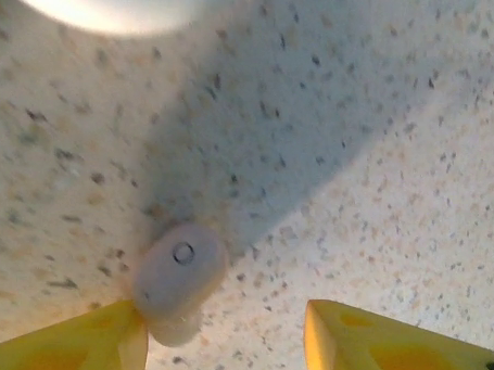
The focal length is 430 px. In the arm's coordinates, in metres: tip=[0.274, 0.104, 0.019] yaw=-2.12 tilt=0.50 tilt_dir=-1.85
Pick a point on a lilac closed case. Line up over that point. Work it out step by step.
Lilac closed case: pixel (181, 271)
Going straight down, the gripper lands at: (207, 298)
Offset right in the picture ≈ -0.008 m
Offset up in the picture ≈ 0.014 m
Picture right, in the arm's axes = (cos(yaw), sin(yaw)) = (cos(-2.12), sin(-2.12)) = (-0.522, -0.853)
Picture up, in the arm's axes = (-sin(yaw), cos(yaw)) = (0.853, -0.522)
Move = offset right × picture right + offset up × picture up = -0.008 × (-0.522, -0.853) + 0.014 × (0.853, -0.522) = (0.016, 0.000) m
Goal = tip + move = (0.274, 0.104) + (0.016, 0.000) = (0.290, 0.104) m
Distance to move = √(0.016² + 0.000²) = 0.016 m
Lined up already (within 0.02 m)? 0.016 < 0.02, so yes
